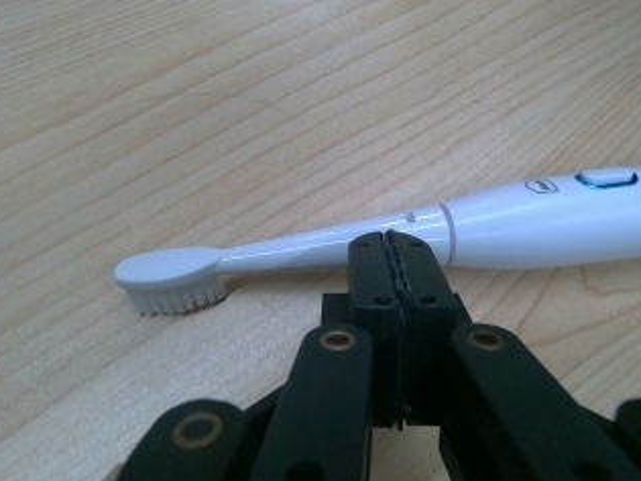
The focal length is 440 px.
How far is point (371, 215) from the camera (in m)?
0.13
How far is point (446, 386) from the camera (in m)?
0.07
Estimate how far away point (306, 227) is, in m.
0.13
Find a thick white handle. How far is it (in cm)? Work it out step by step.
Position in the image: (603, 215)
Edges: (605, 171), (614, 260)
Apparent span = √((614 − 605)² + (260 − 171)²) = 89 px
Real span ≈ 2.3 cm
Distance = focal length × real span ÷ apparent span = 440 × 2.3 ÷ 89 = 11.4 cm
